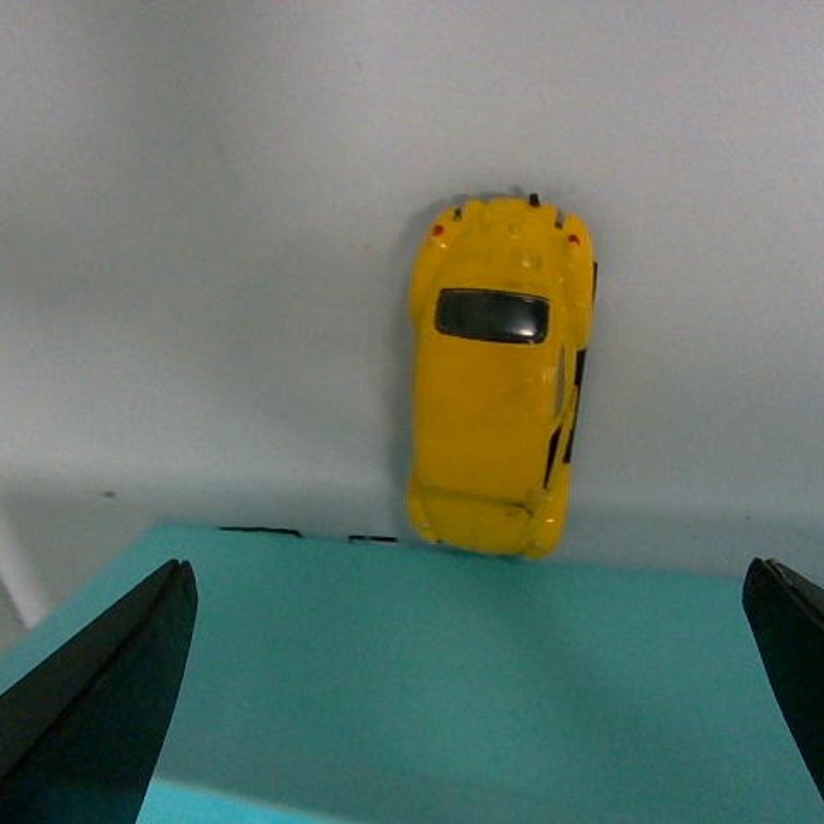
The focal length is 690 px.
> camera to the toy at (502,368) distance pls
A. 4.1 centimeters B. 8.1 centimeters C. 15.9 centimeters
C
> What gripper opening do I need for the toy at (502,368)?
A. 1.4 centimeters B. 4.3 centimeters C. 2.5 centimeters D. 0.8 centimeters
B
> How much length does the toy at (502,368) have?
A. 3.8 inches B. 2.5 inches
A
